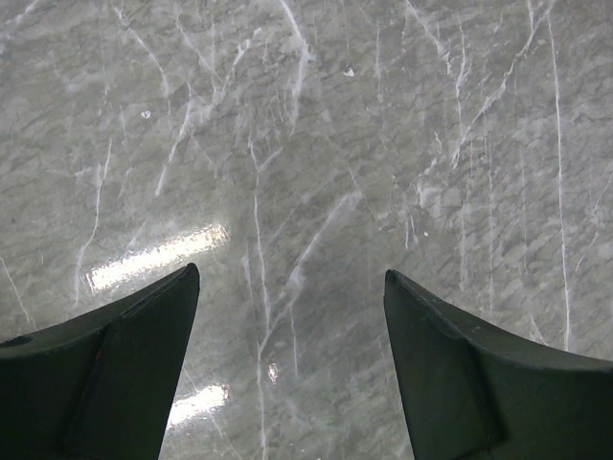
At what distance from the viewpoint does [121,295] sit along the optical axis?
0.288 metres

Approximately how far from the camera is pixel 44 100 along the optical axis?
291 mm

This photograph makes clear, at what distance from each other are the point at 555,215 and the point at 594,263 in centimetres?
6.1

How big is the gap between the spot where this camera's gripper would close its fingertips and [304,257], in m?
0.164

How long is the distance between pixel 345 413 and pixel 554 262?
239 millimetres

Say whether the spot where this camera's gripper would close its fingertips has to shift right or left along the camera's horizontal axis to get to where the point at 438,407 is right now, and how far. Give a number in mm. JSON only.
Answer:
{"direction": "right", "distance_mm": 38}

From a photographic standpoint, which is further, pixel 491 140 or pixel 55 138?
pixel 491 140

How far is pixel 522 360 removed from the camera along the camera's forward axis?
2.55 inches

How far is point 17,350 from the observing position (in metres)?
0.066

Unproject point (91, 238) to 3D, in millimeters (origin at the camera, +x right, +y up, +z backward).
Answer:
(-166, -4, -288)

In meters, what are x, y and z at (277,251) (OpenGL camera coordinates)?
(-0.023, -0.016, -0.310)

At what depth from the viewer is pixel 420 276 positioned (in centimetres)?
32.7

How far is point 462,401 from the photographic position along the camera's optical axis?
7.6 centimetres

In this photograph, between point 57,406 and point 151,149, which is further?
point 151,149

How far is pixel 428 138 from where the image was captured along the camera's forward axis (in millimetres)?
339

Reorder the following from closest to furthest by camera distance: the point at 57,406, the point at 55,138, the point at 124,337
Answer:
the point at 57,406, the point at 124,337, the point at 55,138

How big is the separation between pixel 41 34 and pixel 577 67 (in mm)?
487

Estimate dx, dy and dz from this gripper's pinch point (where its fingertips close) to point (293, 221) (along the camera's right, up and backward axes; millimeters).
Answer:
(-4, 26, -164)

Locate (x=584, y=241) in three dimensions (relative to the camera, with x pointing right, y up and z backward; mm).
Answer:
(269, -9, -356)

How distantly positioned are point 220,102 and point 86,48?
114mm

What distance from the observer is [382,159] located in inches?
13.01

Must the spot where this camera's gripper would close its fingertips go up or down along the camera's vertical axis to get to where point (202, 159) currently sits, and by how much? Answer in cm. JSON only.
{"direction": "up", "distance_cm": 7.7}

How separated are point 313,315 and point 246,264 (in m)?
0.069

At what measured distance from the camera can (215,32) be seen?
31.6 centimetres

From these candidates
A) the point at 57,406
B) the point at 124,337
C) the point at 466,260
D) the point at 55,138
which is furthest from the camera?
the point at 466,260

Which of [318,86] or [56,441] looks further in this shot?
[318,86]

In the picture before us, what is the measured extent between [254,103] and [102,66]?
0.125 metres
